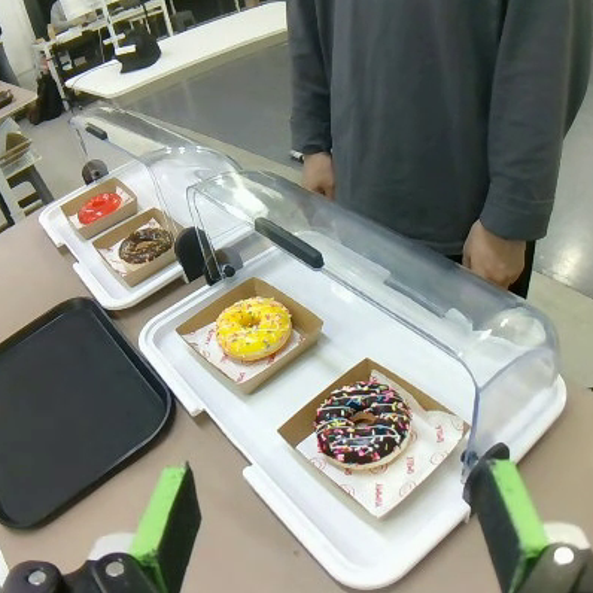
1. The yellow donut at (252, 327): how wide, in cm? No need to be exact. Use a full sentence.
In reality, the yellow donut at (252, 327) is 9 cm wide.
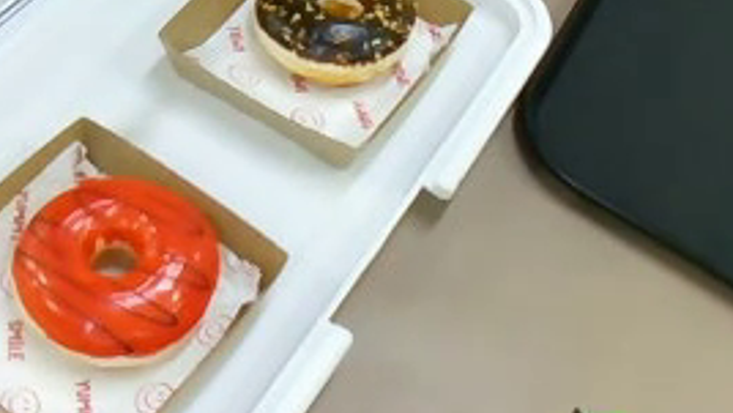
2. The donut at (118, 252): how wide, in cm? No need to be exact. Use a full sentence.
In reality, the donut at (118, 252) is 9 cm wide.
